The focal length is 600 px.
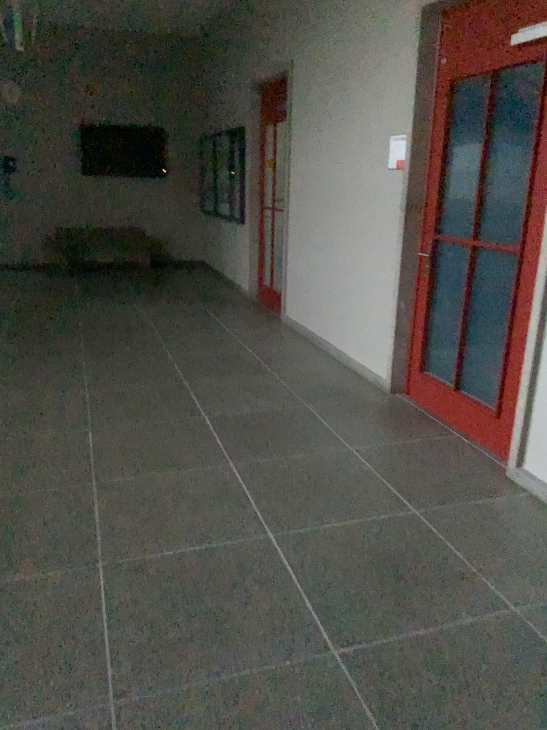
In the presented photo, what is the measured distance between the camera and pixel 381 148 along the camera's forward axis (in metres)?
4.09

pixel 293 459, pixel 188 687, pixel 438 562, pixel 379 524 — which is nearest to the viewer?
pixel 188 687

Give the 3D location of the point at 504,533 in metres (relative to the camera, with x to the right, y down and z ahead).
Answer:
(0.98, 0.75, 2.56)

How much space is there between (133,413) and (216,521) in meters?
1.33

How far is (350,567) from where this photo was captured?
2330mm

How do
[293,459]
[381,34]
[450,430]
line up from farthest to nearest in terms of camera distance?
[381,34] → [450,430] → [293,459]

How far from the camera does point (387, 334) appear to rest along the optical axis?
416cm

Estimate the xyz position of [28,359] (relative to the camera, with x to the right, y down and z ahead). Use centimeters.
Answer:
(-189, 2, 470)

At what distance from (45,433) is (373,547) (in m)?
1.99

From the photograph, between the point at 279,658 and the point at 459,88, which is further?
the point at 459,88

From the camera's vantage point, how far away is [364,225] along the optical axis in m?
4.40

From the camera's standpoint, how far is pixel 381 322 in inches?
168

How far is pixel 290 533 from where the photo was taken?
2545 millimetres

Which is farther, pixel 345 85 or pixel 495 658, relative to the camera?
pixel 345 85

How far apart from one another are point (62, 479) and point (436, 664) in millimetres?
1901

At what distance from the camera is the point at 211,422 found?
365 centimetres

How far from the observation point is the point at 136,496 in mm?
2803

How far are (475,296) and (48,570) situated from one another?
2.54 metres

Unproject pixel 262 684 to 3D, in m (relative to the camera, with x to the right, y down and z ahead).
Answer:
(-0.03, 0.97, 1.79)

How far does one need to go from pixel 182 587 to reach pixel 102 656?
388 millimetres

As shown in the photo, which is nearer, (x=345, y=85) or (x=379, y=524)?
(x=379, y=524)

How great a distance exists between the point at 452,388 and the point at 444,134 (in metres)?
1.50

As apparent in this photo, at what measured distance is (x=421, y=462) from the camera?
127 inches
